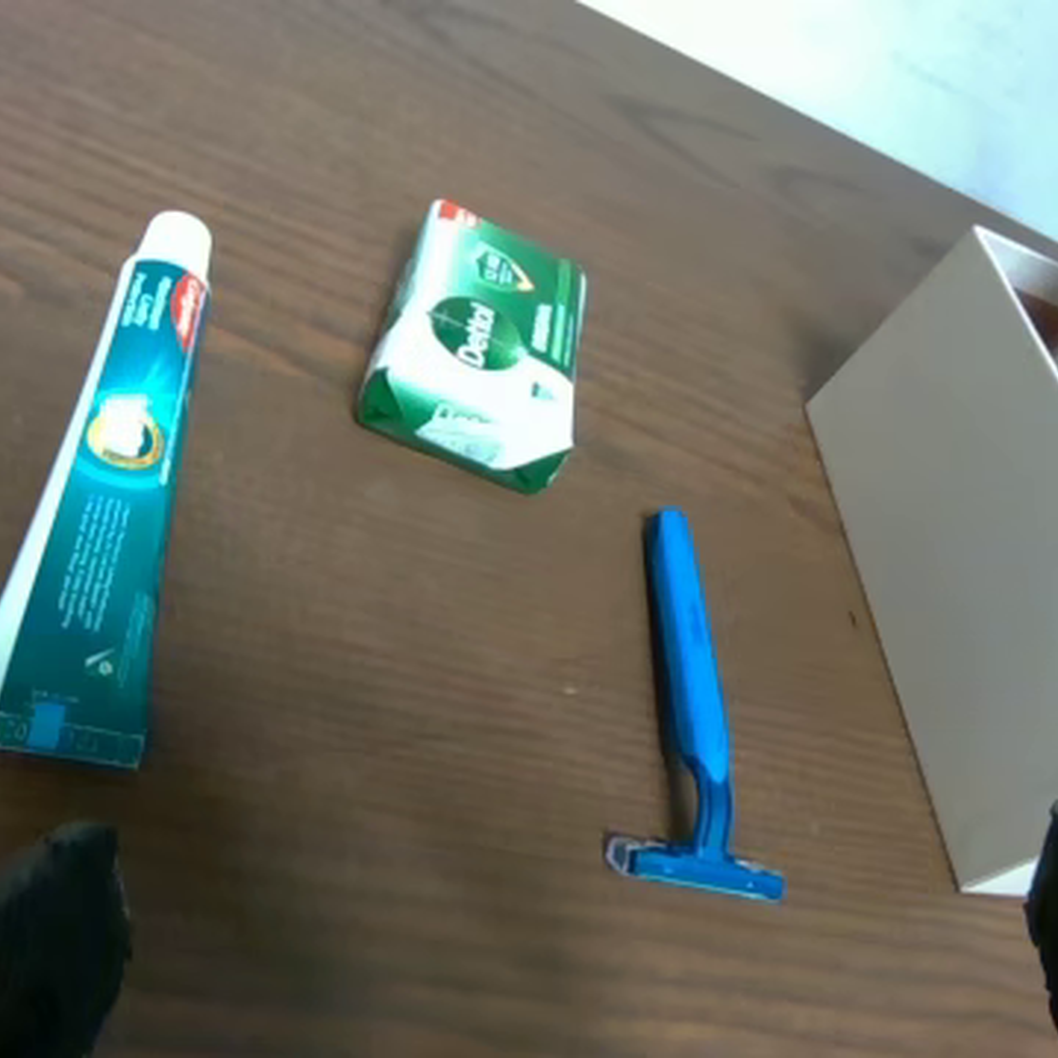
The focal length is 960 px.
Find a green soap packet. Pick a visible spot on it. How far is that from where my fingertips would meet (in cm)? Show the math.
Where the fingertips would meet: at (551, 869), depth ≈ 9.5 cm
Green soap packet: at (471, 377), depth ≈ 25.5 cm
Forward = object depth − fingertip depth = 25.5 − 9.5 = 16.0 cm
Right of the fingertips ≈ -2.3 cm
Down from the fingertips ≈ -7.5 cm
Straight-line distance = √(forward² + right² + down²) = √(16.0² + (-2.3)² + (-7.5)²) = 17.8 cm
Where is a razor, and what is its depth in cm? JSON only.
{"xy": [692, 865], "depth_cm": 21.7}
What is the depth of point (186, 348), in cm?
22.8
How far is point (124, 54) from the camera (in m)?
0.315
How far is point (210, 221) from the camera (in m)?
0.286
